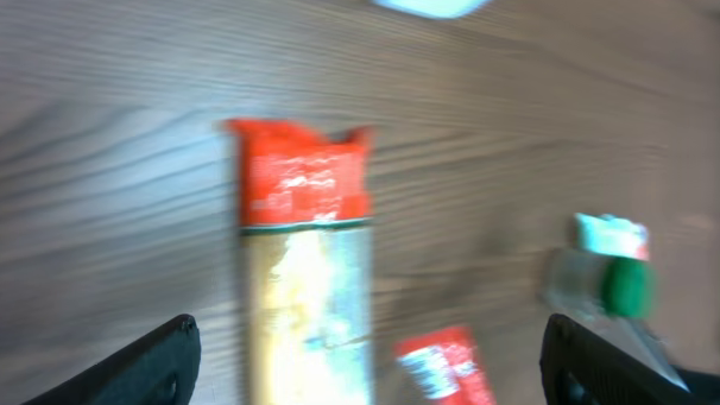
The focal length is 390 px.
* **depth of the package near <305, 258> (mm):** 239
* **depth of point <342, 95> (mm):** 282
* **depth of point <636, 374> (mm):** 64
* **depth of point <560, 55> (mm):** 436
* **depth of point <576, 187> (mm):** 464
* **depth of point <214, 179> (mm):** 236
